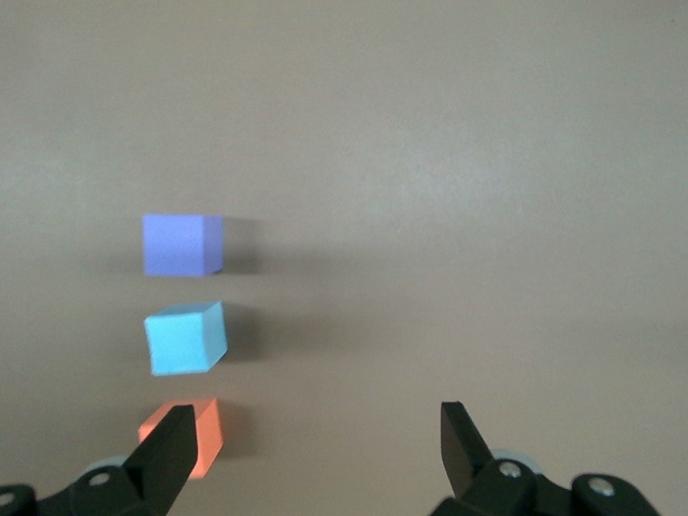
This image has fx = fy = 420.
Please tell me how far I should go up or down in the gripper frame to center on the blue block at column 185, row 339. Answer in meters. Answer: down 0.049
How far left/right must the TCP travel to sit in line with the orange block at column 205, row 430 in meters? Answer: left 0.140
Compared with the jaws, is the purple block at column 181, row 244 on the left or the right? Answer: left
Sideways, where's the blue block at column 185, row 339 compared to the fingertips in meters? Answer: left 0.149
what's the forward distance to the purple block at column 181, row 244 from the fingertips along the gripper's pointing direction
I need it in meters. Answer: 0.253
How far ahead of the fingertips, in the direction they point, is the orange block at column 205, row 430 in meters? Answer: 0.272
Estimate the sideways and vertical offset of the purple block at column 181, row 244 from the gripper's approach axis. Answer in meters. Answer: left 0.149, up 0.046
